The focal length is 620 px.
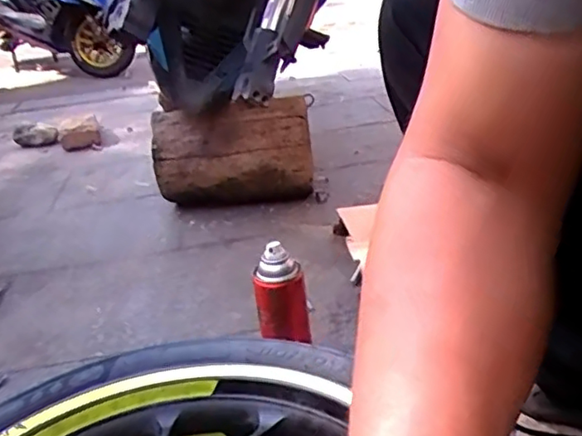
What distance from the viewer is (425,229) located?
301 mm

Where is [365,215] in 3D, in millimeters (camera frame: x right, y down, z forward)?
(126, -5, 1046)

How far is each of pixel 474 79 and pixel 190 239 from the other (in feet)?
3.180

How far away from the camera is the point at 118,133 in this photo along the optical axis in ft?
7.136

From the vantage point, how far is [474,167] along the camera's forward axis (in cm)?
31.5

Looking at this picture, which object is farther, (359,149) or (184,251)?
(359,149)

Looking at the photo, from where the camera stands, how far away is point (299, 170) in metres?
1.263

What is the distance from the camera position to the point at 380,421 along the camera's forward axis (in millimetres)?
275

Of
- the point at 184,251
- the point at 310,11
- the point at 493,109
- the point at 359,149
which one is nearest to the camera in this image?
the point at 493,109

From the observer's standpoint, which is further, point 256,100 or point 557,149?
point 256,100

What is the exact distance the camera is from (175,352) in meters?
0.621

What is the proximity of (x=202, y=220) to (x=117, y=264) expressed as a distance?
22.1cm

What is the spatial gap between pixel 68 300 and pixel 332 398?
2.051 ft

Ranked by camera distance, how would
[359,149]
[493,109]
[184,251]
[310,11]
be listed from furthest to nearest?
1. [359,149]
2. [184,251]
3. [310,11]
4. [493,109]

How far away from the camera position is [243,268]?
3.455 feet

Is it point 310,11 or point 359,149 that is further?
point 359,149

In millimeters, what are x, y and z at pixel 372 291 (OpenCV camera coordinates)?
(42, 37, 315)

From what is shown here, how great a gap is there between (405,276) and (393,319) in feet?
0.070

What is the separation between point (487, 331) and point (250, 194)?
1.001 m

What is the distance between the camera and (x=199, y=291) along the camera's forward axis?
1.002 meters

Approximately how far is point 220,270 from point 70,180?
0.798 meters

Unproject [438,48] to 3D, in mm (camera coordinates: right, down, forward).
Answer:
(81, -93, 337)

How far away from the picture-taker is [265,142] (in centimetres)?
124.6
